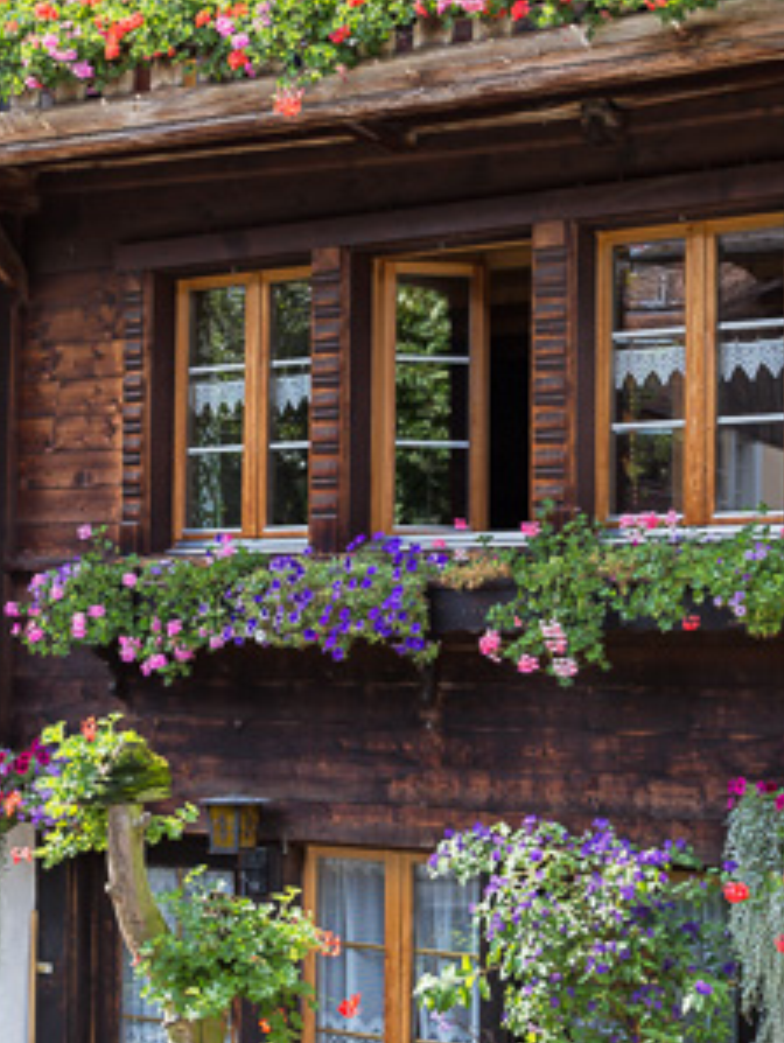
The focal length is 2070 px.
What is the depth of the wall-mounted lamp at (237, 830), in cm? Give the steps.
Edge pixels: (202, 802), (264, 802)
True size ≈ 29.2 cm
Size in the image = 264 - 202 = 62 px
Distance = focal length * true size / size in the image = 2070 * 29.2 / 62 = 974.9 cm
